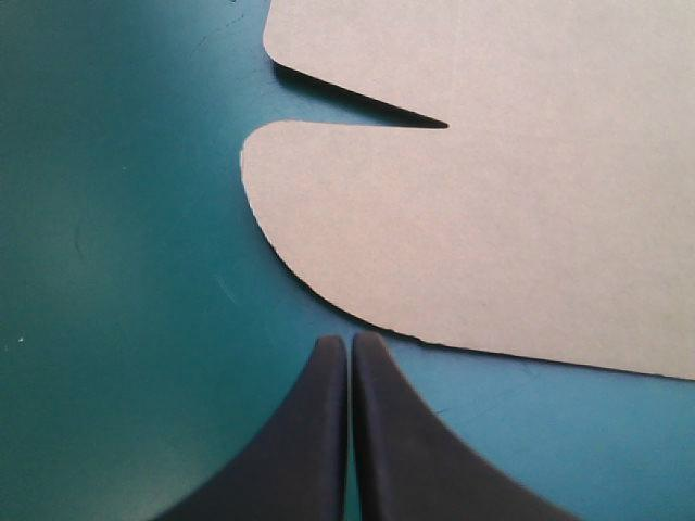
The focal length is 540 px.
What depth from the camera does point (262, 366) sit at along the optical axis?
226mm

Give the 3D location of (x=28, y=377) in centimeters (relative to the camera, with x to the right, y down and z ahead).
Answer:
(-13.6, 6.2, 23.4)

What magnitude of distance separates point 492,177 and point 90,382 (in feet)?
0.65

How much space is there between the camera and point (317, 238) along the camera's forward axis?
244mm

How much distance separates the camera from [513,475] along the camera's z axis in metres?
0.20

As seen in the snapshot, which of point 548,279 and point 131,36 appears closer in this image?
point 548,279

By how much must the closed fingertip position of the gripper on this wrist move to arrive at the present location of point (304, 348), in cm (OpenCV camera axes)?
(-1.8, 1.7, 10.7)

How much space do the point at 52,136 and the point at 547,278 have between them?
0.817 feet

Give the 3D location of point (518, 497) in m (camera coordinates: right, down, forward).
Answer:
(0.020, 0.030, 0.061)

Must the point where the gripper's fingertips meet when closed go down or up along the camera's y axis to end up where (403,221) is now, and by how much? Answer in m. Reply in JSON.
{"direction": "up", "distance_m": 0.037}

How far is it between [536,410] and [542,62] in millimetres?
163

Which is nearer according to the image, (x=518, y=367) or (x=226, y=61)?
(x=518, y=367)

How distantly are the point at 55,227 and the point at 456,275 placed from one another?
189mm

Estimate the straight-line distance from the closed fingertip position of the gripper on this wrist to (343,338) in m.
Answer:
0.11

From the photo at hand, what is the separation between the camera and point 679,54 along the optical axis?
257 millimetres

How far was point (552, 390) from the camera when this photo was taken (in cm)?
21.2

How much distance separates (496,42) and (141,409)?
23.7 centimetres

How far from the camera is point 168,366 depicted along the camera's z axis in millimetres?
230

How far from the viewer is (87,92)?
11.19 inches

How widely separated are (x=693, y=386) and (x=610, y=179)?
0.295 ft

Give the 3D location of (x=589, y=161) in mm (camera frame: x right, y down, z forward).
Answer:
(111, -33, 243)

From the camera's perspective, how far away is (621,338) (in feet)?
0.71

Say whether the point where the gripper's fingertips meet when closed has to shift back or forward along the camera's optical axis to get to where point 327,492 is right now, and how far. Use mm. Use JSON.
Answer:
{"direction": "back", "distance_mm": 57}

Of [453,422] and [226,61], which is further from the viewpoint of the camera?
[226,61]

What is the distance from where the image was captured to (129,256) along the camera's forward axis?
0.25 meters
